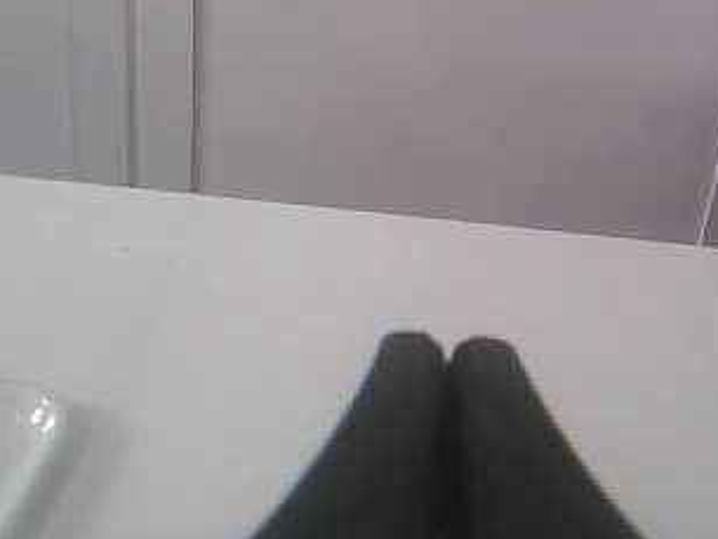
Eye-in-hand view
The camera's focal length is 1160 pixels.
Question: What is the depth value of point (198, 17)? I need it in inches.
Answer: The z-distance from the camera to point (198, 17) is 46.4 inches.

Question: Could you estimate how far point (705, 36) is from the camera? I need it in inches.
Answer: The distance from the camera to point (705, 36) is 44.4 inches.

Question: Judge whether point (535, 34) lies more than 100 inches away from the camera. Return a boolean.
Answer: False

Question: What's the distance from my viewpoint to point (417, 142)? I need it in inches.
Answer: Point (417, 142) lies at roughly 48.3 inches from the camera.

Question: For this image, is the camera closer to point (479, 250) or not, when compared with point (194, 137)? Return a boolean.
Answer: True

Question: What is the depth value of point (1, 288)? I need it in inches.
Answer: From where the picture was taken, point (1, 288) is about 26.4 inches away.

